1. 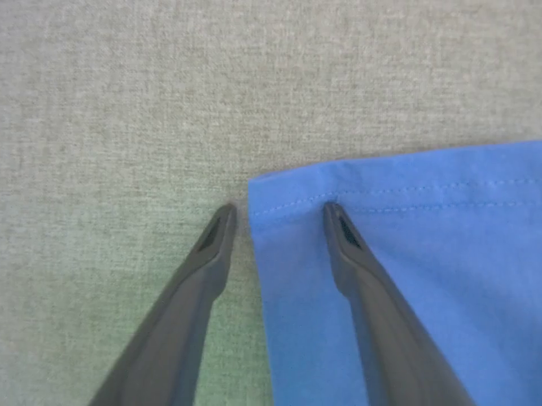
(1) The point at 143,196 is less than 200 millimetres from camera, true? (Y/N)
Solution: Y
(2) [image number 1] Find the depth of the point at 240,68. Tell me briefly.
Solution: Looks like 117 millimetres.
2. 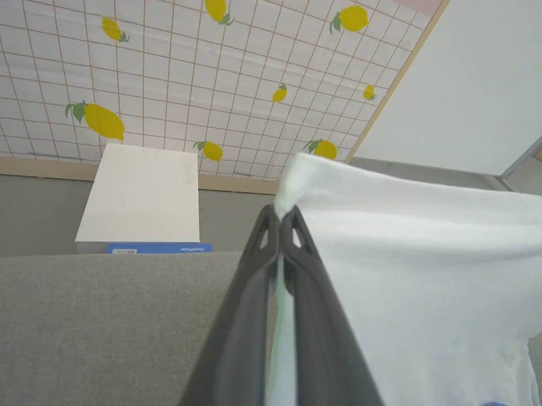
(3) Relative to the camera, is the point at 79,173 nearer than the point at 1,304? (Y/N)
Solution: N
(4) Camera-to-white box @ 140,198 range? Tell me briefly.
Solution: Around 606 millimetres.
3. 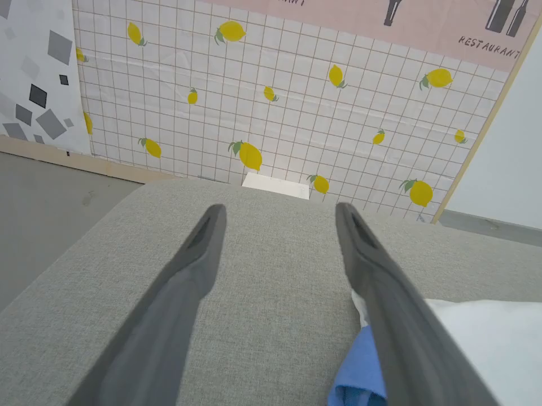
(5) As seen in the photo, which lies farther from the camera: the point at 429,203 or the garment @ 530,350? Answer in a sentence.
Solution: The point at 429,203, it's more distant.
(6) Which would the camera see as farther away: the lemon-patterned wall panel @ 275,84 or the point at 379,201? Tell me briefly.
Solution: Probably the point at 379,201.
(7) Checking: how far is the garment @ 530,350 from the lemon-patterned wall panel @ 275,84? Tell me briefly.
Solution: 783 millimetres or so.
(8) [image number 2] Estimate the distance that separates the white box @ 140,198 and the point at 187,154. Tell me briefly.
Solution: Approximately 194 millimetres.
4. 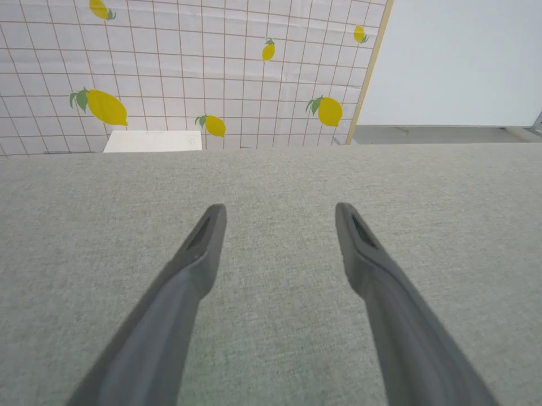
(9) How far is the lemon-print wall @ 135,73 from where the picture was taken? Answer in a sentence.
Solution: Its depth is about 627 millimetres.
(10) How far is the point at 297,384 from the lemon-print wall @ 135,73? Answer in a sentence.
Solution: I'd say 714 millimetres.
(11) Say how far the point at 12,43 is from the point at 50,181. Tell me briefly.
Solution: Approximately 569 millimetres.
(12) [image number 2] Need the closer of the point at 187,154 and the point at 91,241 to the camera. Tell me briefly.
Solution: The point at 91,241, I think.
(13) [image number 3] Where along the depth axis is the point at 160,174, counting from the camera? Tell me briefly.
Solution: 1011 millimetres.
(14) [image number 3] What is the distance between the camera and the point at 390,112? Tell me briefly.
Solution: Approximately 822 millimetres.
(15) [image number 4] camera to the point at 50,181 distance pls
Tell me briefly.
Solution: 213 millimetres from the camera.
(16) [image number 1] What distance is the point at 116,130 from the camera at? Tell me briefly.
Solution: Roughly 116 millimetres.
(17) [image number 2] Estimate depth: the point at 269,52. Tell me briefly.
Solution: 590 millimetres.
